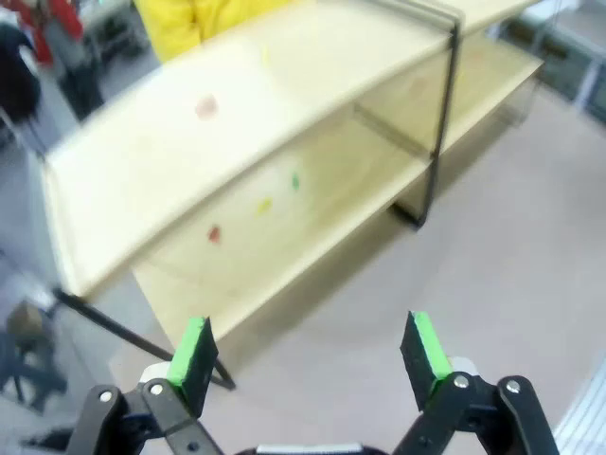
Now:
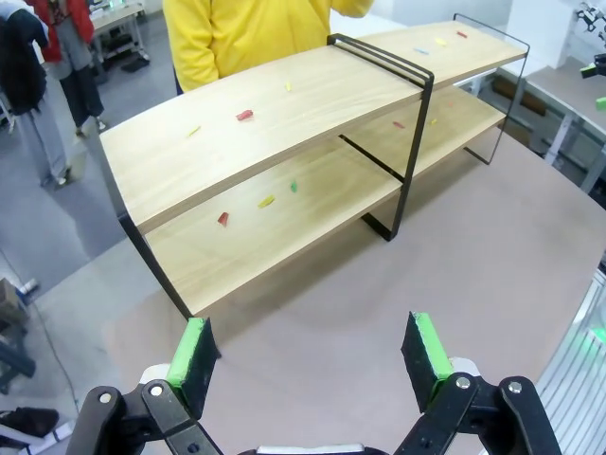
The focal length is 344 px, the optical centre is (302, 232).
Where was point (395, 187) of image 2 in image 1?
[419, 170]
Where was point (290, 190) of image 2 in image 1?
[291, 187]
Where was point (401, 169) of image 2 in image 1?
[427, 141]
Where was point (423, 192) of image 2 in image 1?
[454, 164]
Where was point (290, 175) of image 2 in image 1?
[290, 168]
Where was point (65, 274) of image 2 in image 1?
hidden
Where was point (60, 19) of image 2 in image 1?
[45, 22]
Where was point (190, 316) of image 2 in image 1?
hidden
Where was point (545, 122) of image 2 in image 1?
[569, 65]
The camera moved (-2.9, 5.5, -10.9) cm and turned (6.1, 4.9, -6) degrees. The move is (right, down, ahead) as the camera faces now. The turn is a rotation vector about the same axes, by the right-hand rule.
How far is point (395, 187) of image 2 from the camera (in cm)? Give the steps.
Same point in image 1: (419, 170)
Lens distortion: too large to triangulate
Depth by eye ≈ 56.0 cm
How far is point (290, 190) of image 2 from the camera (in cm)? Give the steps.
Same point in image 1: (291, 187)
Lens distortion: small
With the camera's turn undone = (291, 187) rotated by (-6.1, -4.9, 6) degrees = (264, 221)
Shift in y = 221 - 190 = 31 px
Pixels from centre = 221 - 232 = -11 px
Depth = (focal length · move down - pixels from centre · move ahead) / shift = (344 · 5.5 - (-11) · (-10.9)) / 31 = (1892 - 119.9) / 31 = 1772.1 / 31 = 57.2 cm
